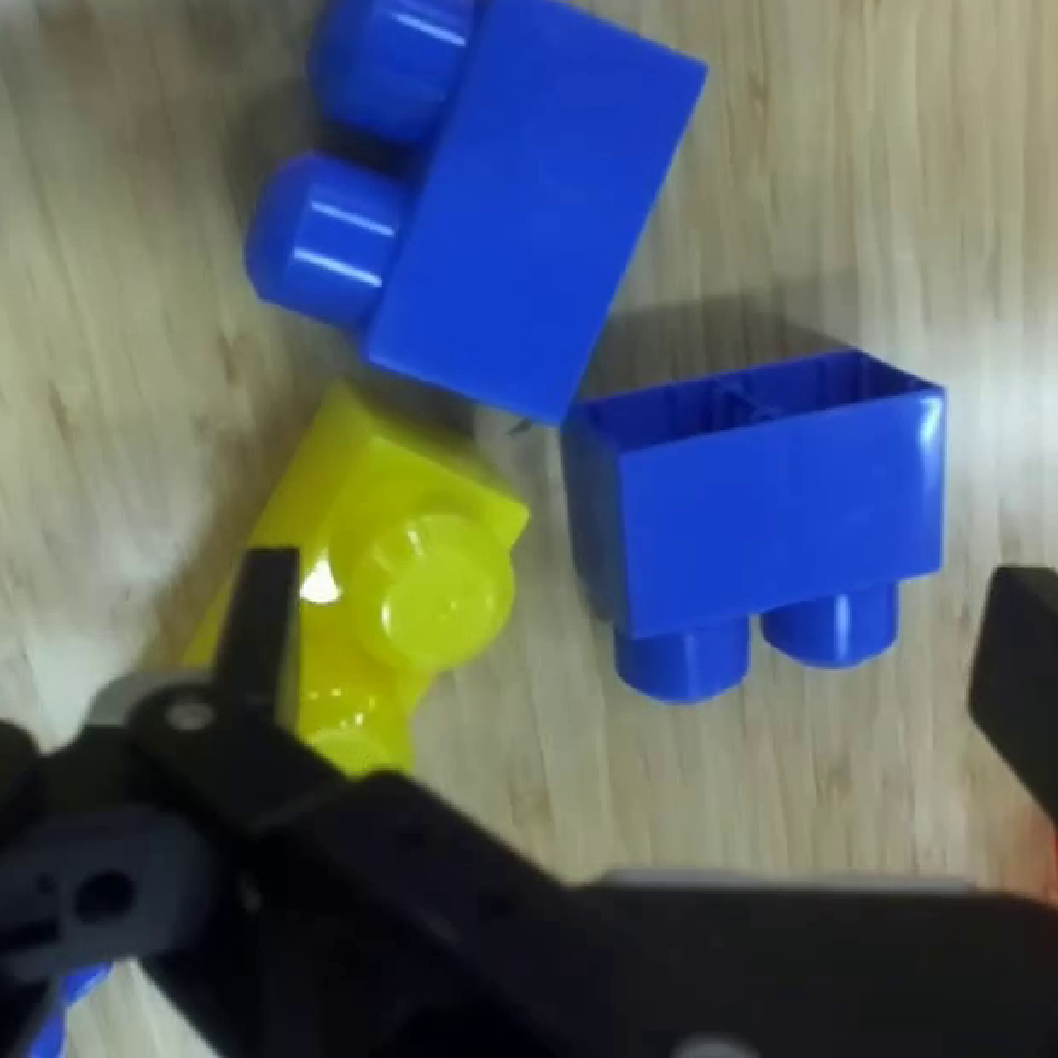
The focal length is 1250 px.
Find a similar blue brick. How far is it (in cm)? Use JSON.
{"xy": [753, 475], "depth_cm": 21.9}
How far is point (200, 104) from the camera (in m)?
0.21
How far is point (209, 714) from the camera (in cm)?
11.5
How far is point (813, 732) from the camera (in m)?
0.28
